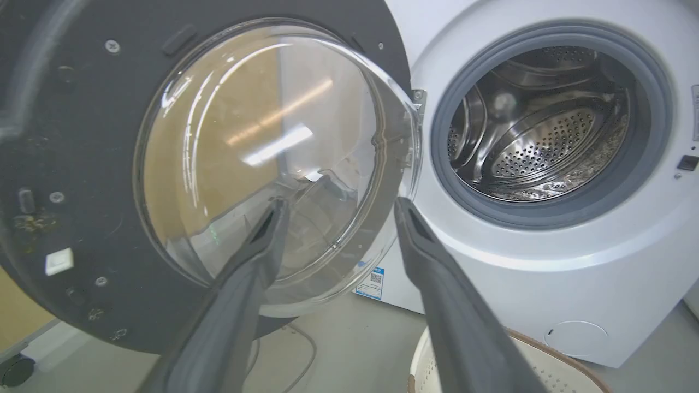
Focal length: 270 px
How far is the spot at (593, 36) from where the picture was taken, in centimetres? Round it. 34 cm.
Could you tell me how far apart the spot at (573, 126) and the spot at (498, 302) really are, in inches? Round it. 18 in.
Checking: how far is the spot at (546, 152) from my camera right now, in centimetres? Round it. 69 cm.
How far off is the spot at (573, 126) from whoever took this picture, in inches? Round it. 25 in.
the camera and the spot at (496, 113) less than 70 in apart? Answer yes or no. Yes.
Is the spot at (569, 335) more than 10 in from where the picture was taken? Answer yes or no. Yes.
